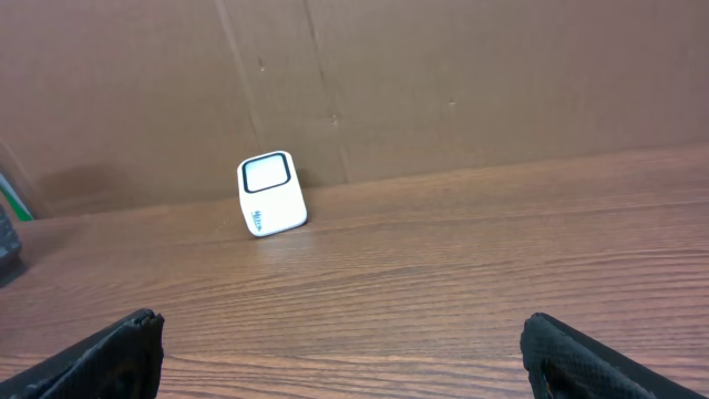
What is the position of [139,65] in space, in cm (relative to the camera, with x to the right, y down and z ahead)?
(-37.9, -23.6, 63.6)

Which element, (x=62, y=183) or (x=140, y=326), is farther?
(x=62, y=183)

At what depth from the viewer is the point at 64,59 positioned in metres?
0.663

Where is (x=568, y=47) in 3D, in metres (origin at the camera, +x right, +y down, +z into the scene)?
(0.301, -0.209, 0.492)

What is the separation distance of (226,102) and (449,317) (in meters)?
0.517

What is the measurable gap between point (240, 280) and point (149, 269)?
17.3cm

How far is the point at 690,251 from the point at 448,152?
329 millimetres

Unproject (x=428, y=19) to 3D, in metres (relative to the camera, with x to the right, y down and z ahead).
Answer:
(0.110, -0.255, 0.511)

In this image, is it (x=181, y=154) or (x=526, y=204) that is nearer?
(x=526, y=204)

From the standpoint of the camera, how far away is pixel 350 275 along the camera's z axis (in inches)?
16.17

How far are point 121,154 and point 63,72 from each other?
0.577ft

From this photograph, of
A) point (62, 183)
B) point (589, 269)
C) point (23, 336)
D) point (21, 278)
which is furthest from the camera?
point (62, 183)

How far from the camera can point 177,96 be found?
25.54 inches

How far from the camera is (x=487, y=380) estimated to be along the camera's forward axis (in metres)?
0.264

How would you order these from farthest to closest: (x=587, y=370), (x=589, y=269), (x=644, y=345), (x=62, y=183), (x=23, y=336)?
(x=62, y=183) > (x=23, y=336) > (x=589, y=269) > (x=644, y=345) > (x=587, y=370)

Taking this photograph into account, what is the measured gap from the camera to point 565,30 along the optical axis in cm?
48.4

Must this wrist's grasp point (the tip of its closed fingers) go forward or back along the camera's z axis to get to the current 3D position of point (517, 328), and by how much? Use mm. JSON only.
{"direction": "forward", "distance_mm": 205}

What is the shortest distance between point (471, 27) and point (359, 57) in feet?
0.545

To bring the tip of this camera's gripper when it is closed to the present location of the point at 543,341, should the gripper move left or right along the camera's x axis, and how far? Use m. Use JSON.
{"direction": "right", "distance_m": 0.046}

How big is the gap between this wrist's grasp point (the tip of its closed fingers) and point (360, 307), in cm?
27.7

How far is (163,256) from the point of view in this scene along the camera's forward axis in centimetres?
54.8

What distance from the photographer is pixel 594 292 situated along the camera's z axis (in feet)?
1.042

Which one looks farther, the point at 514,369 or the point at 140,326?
the point at 514,369

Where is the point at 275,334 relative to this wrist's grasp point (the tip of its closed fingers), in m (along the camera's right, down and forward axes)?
(-0.075, 0.099, 0.258)

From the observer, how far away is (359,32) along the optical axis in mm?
538

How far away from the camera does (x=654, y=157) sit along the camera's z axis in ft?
1.664

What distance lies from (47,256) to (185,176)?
0.271 meters
